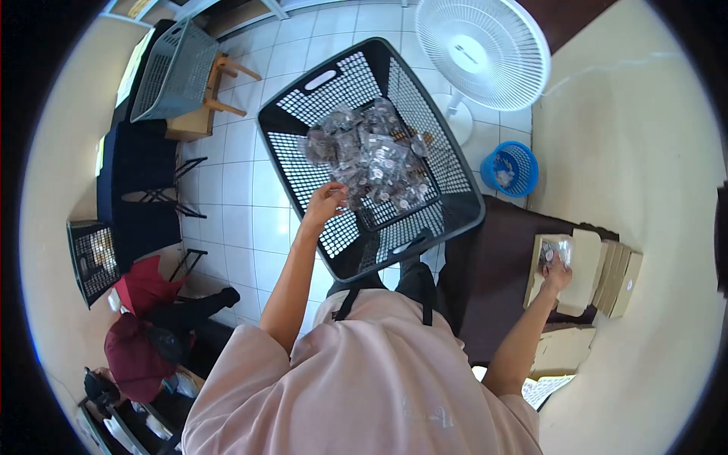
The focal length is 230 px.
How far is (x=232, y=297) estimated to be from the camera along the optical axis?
1620 millimetres

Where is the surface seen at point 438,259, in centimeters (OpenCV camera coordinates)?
(36.2, 11.5, 132.9)

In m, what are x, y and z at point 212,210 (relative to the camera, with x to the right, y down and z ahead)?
(-1.301, -0.233, 1.513)

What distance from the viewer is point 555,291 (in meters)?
0.401

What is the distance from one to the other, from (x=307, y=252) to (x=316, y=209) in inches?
3.39

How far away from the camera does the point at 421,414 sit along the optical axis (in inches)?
6.94

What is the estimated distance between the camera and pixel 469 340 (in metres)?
0.574

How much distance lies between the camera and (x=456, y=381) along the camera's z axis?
233mm

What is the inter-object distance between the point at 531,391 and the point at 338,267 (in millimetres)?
811

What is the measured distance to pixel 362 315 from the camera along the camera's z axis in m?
0.460

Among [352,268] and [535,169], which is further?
[535,169]

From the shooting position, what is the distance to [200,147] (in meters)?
1.431

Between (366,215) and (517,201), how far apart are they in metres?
0.931

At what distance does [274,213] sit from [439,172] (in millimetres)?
1212

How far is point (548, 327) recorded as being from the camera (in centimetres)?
52.4

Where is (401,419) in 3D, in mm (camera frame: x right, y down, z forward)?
(22, 158, 159)

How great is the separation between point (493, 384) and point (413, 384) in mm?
231

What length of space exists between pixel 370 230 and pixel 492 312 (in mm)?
510

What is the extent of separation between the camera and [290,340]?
36.8 cm
